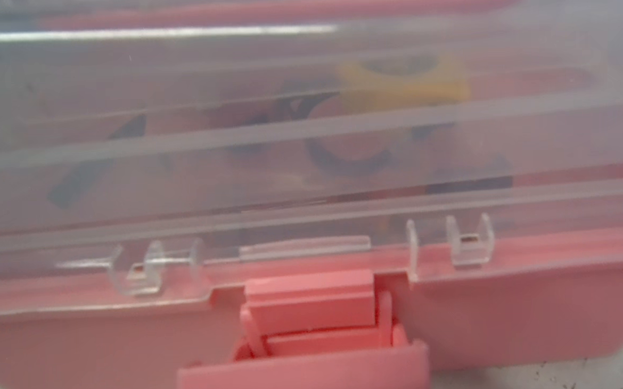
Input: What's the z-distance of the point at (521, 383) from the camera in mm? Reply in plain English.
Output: 127 millimetres from the camera.
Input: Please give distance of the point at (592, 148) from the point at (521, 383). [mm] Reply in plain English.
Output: Roughly 95 millimetres in a straight line.
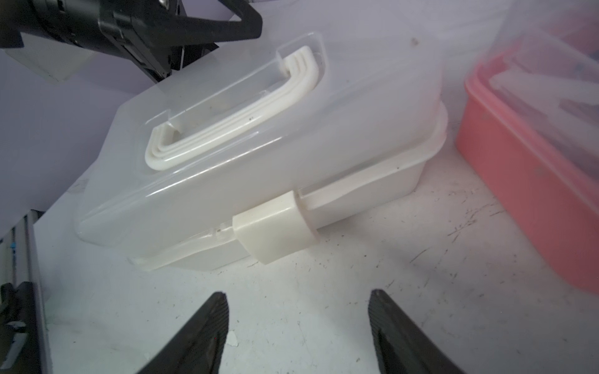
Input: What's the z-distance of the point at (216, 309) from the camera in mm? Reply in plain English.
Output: 83 millimetres from the camera.
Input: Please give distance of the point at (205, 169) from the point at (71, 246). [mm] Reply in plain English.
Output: Roughly 408 millimetres in a straight line.
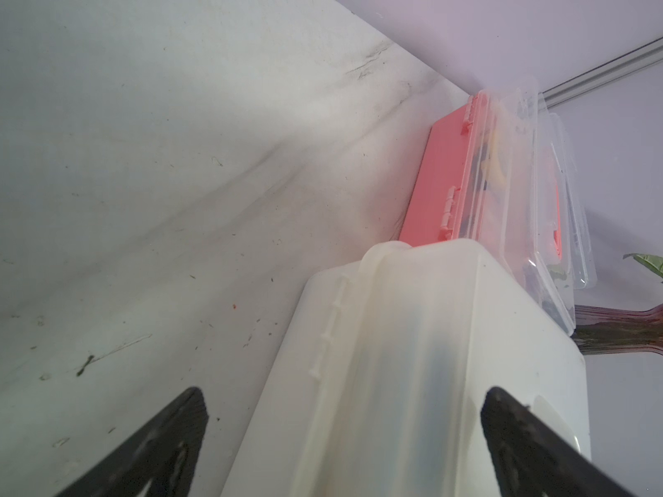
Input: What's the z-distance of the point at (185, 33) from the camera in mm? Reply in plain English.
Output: 182 millimetres from the camera.
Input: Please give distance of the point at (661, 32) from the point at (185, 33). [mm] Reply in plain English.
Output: Roughly 781 millimetres in a straight line.
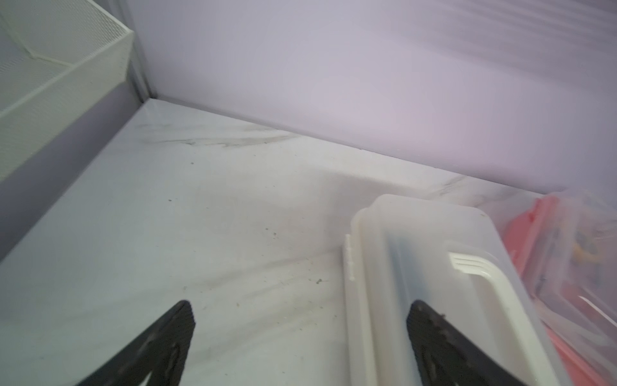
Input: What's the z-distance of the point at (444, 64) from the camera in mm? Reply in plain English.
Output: 356 millimetres from the camera.
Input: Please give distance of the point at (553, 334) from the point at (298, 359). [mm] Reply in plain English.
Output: Roughly 268 millimetres in a straight line.
